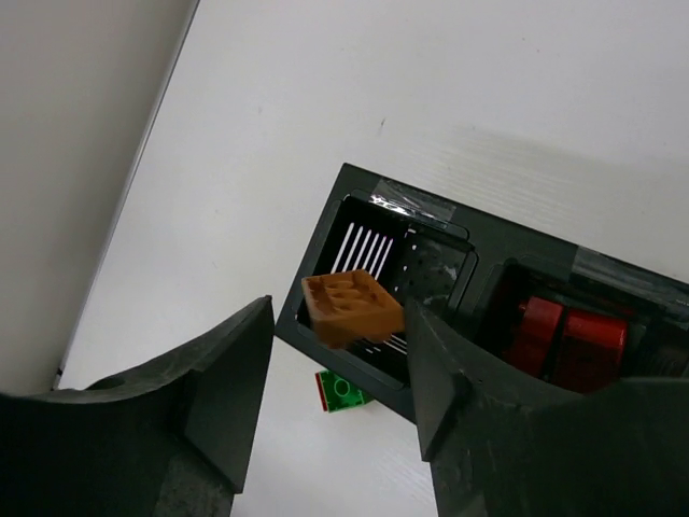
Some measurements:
1. The orange lego at [350, 307] is the target. Does the red lego at [594, 338] need to go farther from the camera or closer to it to reach it? Select one.
A: farther
B: closer
B
2. Against the red lego at [594, 338], is the orange lego at [350, 307] positioned right or left in this shot?
A: left
B: right
A
